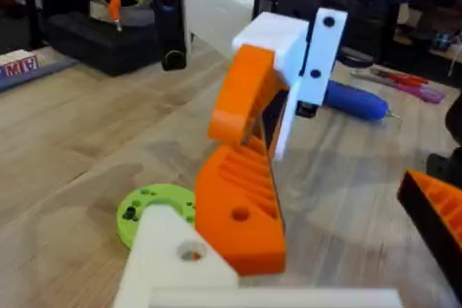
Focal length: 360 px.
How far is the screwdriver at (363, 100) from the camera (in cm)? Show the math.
Actual size ~ 4.5 cm
Edge pixels: (358, 117), (367, 92)
Apparent size = sqrt((367 - 358)**2 + (117 - 92)**2) = 27 px
Depth = focal length * actual size / apparent size = 360 * 4.5 / 27 = 60.0 cm
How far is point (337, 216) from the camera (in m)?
0.423
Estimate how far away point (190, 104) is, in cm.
58.7
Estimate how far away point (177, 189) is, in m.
0.385
